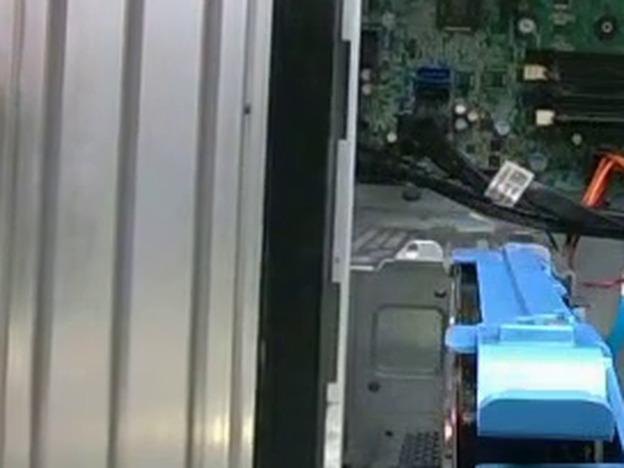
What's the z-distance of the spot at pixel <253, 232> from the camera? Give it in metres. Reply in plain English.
Seen from the camera, the spot at pixel <253, 232> lies at a depth of 0.468 m.
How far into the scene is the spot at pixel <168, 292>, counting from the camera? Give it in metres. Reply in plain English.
From the lens, the spot at pixel <168, 292> is about 0.478 m away.
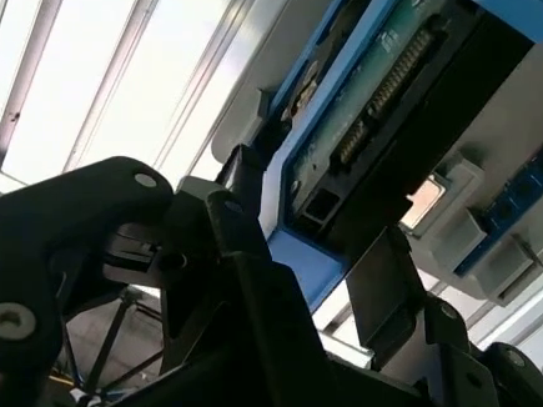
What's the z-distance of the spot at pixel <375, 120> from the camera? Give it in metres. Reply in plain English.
Seen from the camera, the spot at pixel <375, 120> lies at a depth of 0.116 m.
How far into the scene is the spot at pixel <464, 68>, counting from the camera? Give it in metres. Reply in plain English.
From the lens, the spot at pixel <464, 68> is about 0.108 m away.
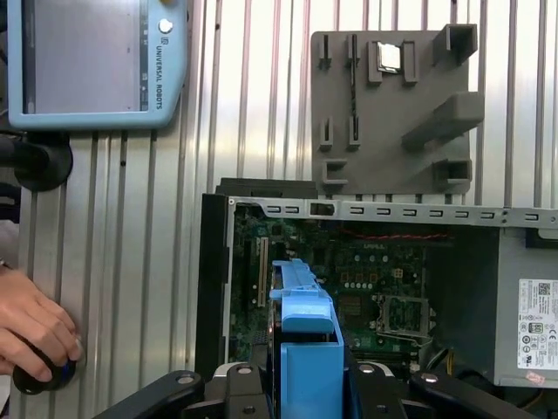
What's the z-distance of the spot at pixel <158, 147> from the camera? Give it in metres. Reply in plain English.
Seen from the camera, the spot at pixel <158, 147> lies at a depth of 0.465 m.
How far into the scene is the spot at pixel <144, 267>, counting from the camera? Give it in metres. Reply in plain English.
From the lens, the spot at pixel <144, 267> is about 0.461 m away.
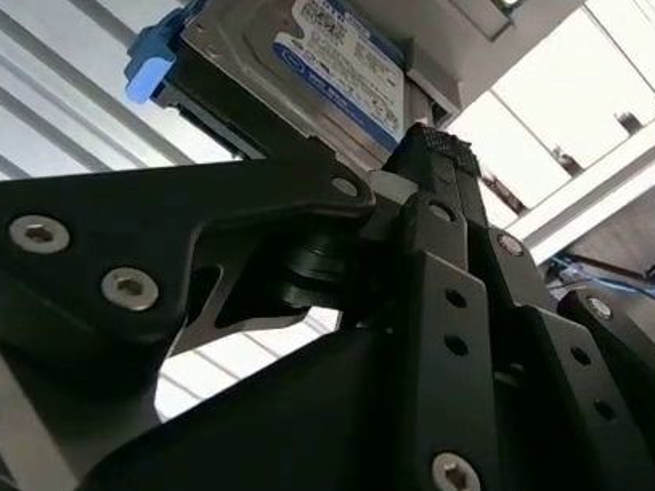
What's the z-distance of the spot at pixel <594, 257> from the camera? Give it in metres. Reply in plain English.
Seen from the camera, the spot at pixel <594, 257> lies at a depth of 1.375 m.
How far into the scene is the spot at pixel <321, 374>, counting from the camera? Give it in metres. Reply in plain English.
From the lens, the spot at pixel <321, 374> is about 0.079 m away.
